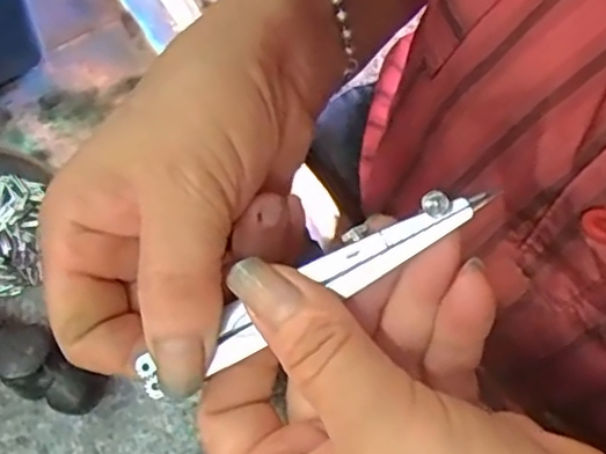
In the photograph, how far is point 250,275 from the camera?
0.178 m

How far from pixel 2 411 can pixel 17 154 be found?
0.533 feet

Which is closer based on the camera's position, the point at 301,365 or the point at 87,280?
the point at 301,365

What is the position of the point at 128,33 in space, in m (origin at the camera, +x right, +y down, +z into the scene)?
(-0.106, -0.117, 0.418)

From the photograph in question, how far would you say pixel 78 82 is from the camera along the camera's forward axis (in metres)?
0.402

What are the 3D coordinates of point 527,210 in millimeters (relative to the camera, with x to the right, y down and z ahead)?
(75, -6, 235)

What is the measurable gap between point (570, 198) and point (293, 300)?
96mm

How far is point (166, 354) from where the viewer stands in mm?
184

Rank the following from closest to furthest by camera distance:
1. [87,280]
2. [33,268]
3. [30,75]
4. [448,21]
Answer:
[87,280] → [448,21] → [33,268] → [30,75]

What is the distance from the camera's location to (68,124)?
1.273 ft

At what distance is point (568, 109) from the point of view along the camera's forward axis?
0.696 feet

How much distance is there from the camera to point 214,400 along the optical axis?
19.4 cm

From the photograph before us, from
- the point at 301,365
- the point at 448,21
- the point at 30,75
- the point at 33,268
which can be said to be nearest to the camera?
the point at 301,365

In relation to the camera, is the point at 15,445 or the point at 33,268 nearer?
the point at 15,445

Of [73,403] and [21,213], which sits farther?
[21,213]

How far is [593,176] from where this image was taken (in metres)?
0.206

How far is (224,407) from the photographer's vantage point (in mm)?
194

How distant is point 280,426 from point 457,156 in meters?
0.115

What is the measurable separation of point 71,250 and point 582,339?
0.567 feet

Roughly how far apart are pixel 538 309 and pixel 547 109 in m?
0.076

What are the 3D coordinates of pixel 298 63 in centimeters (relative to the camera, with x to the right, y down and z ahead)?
(-0.2, -5.3, 22.7)

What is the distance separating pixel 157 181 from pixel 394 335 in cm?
7.7

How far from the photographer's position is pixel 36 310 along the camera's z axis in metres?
0.268
